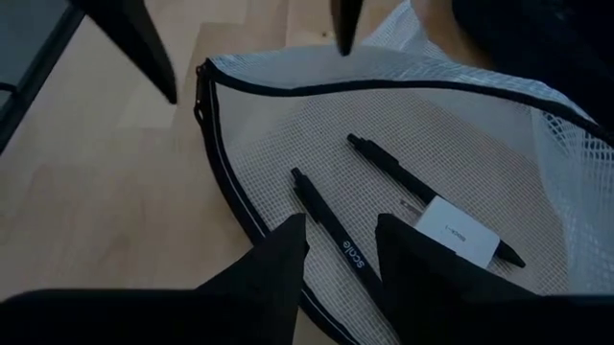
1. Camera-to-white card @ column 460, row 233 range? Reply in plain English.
Close to 20.7 cm.
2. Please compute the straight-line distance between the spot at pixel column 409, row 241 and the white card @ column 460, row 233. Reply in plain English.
About 14.9 cm, straight-line.
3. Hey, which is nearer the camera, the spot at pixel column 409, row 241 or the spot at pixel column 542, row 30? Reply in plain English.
The spot at pixel column 409, row 241 is nearer the lens.
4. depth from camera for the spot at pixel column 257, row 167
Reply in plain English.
Around 23.5 cm.
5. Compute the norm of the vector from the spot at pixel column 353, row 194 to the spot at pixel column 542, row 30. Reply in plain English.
roughly 21.1 cm
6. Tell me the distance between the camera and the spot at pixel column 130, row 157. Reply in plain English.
23.4 cm or so.
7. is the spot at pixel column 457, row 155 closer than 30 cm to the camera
Yes
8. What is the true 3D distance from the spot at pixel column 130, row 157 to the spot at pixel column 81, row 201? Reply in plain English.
Roughly 4.4 cm.
